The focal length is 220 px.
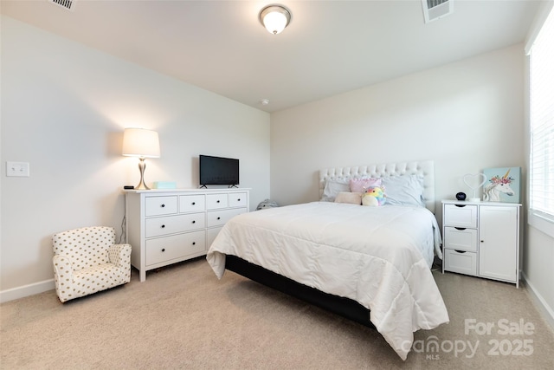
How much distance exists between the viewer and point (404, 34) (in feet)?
7.16

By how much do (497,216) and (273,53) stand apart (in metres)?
2.88

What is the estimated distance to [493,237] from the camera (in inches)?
87.4

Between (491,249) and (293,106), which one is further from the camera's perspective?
(293,106)

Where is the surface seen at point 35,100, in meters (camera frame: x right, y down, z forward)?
(-2.28, -0.80, 2.09)

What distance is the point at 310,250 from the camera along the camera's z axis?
1.52 m

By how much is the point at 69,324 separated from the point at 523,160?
439 cm

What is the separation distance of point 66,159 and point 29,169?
0.27 meters

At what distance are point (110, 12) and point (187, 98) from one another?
1.36 m

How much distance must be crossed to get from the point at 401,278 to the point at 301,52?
240cm

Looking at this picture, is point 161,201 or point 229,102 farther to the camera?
point 229,102

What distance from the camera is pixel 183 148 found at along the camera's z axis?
322 cm

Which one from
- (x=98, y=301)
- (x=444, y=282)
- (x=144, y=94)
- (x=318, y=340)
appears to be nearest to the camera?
(x=318, y=340)

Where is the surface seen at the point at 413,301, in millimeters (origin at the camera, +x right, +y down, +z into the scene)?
(712, 610, 1158)

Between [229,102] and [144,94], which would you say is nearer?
[144,94]

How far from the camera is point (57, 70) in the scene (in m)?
2.21

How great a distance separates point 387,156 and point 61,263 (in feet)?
12.5

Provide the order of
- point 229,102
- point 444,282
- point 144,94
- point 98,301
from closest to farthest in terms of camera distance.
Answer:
point 98,301 → point 444,282 → point 144,94 → point 229,102

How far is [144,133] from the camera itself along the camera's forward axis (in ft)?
8.18

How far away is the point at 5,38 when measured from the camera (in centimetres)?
195

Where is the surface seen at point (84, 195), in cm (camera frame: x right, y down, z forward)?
(-205, 11, 236)

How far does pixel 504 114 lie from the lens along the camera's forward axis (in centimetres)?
247

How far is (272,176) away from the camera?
4664mm
